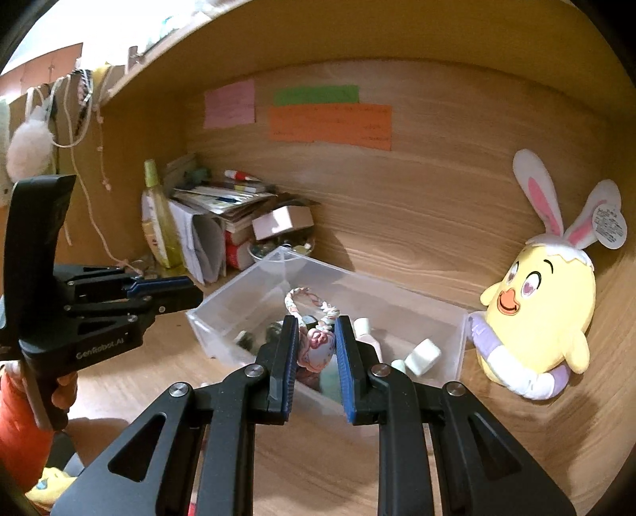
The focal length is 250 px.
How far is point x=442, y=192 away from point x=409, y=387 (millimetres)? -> Approximately 295 mm.
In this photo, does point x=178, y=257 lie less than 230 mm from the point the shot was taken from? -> Nope.
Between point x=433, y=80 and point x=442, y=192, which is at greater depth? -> That would be point x=442, y=192.
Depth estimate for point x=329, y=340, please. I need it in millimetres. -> The camera is 118 mm from point x=329, y=340.
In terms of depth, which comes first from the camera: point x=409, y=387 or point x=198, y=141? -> Closer: point x=409, y=387
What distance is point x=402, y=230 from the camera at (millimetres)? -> The camera is 344 mm from point x=402, y=230.
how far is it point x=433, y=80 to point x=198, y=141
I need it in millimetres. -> My estimate is 483 mm.
